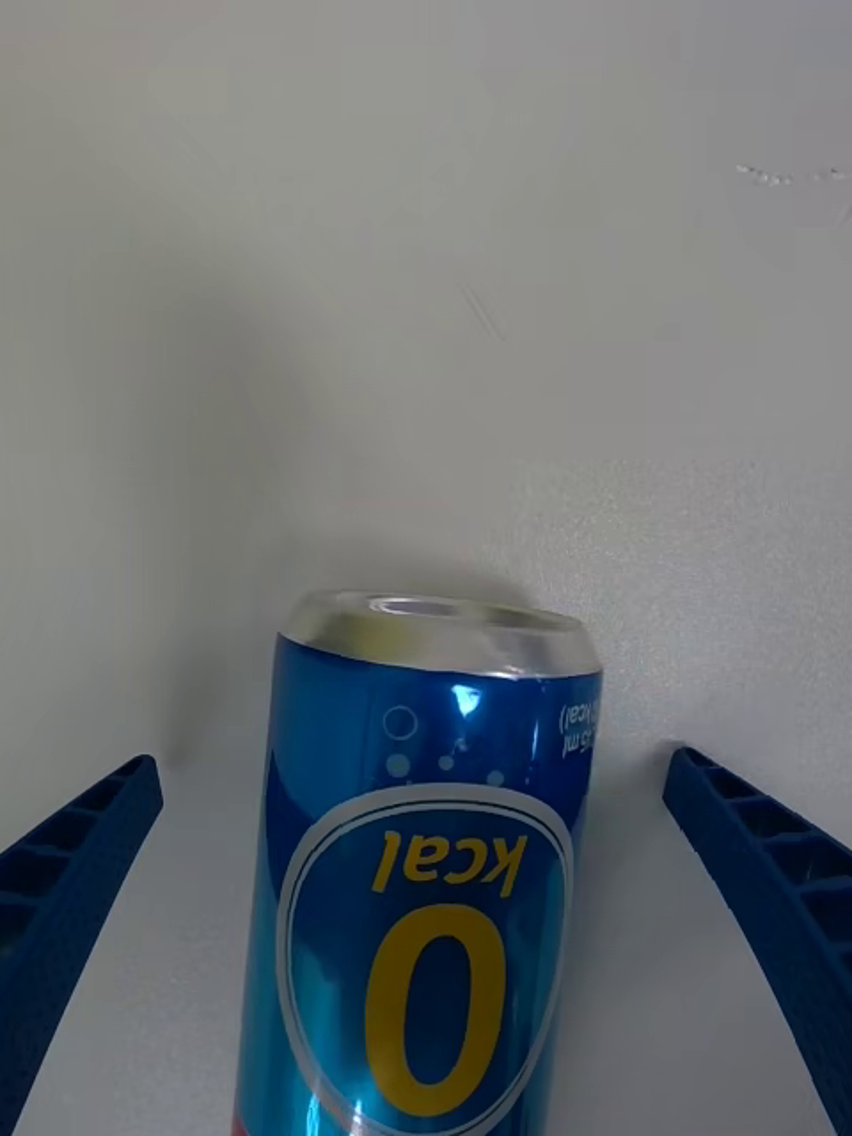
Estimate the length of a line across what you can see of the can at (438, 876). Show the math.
Actual size ~ 4.6 cm
Edge pixels: (257, 860), (570, 888)
Size in the image = sqrt((570 - 257)**2 + (888 - 860)**2) = 314 px
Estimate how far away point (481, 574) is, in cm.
13.6
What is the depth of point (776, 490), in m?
0.13
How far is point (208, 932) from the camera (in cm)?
14.2
